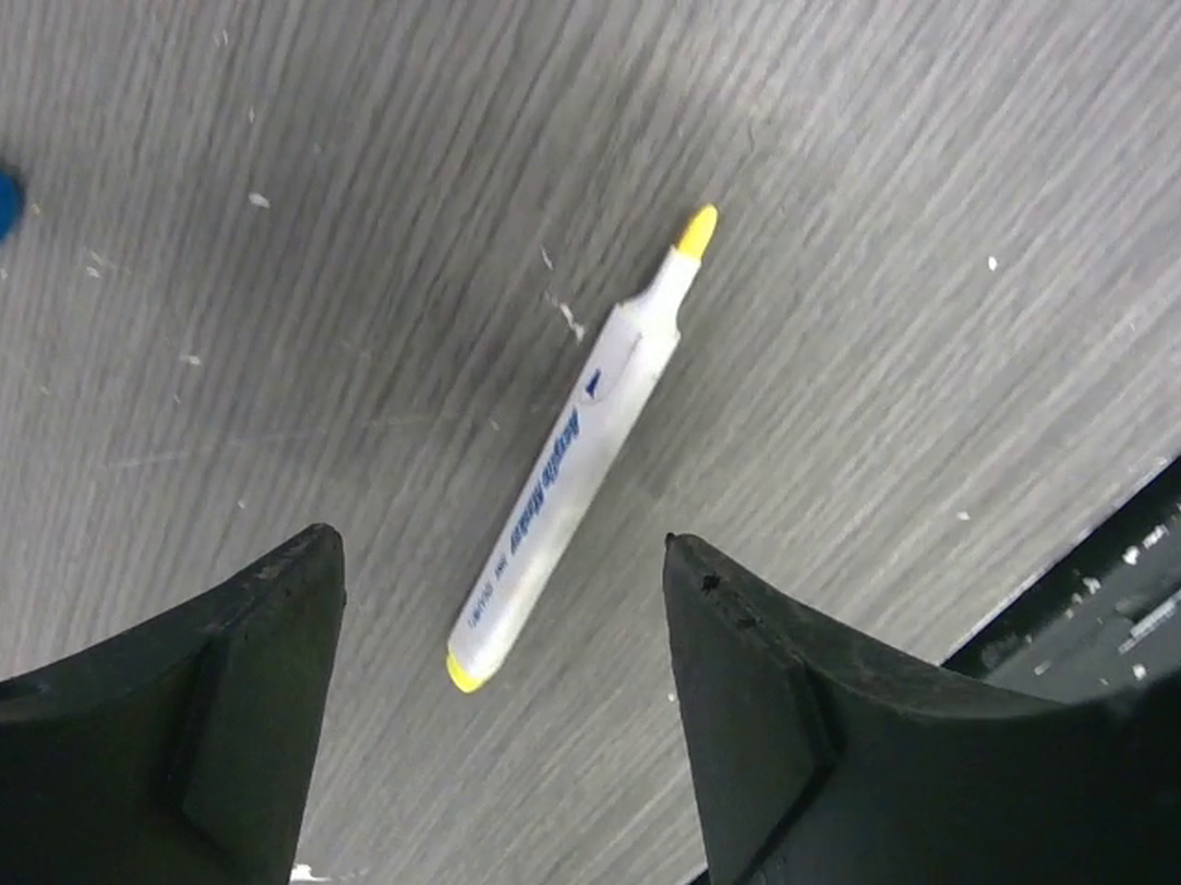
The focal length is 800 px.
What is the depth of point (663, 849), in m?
0.221
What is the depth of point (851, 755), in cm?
6.5
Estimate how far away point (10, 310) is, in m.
0.147
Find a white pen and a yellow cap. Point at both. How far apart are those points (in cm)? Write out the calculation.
White pen: pixel (637, 342), depth ~ 13.6 cm
Yellow cap: pixel (696, 235), depth ~ 12.9 cm
Difference across the image ~ 1.9 cm
Depth difference = 13.6 - 12.9 = 0.7 cm
Total distance = sqrt(difference across the image**2 + depth difference**2) = sqrt(1.9**2 + 0.7**2) = 2.0 cm
